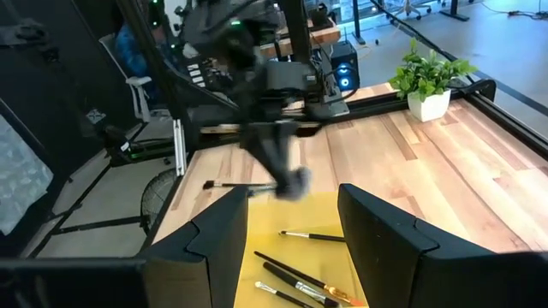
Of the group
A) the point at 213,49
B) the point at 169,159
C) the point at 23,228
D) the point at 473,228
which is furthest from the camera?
the point at 23,228

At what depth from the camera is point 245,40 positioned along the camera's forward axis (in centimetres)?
33.2

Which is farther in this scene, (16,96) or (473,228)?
(16,96)

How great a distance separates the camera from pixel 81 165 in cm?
295.6

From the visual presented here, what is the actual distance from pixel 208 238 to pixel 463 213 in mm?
484

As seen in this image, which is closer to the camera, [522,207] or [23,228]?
[522,207]

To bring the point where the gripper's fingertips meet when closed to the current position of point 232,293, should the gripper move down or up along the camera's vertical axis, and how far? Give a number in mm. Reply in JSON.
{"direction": "down", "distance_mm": 24}

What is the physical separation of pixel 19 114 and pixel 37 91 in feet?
1.060

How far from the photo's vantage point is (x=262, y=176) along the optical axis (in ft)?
2.068

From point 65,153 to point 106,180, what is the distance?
0.581 metres

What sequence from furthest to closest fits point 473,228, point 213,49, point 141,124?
point 141,124, point 473,228, point 213,49

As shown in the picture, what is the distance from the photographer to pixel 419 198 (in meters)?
0.473

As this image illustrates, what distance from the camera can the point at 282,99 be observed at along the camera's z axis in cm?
33.2

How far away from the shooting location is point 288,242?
465 mm

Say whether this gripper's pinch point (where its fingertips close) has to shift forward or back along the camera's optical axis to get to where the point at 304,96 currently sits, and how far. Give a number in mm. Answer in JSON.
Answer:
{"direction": "forward", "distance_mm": 225}

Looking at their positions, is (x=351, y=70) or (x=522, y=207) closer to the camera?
(x=522, y=207)

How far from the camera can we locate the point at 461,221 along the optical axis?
1.371 feet

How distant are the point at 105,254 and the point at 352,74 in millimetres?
2279

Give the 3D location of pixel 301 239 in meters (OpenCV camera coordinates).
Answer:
(0.048, 0.146, 0.462)

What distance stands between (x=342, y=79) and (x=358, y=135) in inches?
72.99

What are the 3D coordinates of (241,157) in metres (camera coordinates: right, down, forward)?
(-0.079, 0.016, 0.718)

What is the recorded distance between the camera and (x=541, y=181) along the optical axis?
0.439m

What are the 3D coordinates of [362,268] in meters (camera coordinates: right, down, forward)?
(0.030, 0.039, 0.093)

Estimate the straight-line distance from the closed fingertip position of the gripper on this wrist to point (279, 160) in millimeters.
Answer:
221

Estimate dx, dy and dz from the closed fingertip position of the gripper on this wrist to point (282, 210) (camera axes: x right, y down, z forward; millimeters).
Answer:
(5, 79, 357)

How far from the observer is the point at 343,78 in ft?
7.822

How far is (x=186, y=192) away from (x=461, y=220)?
54.3 cm
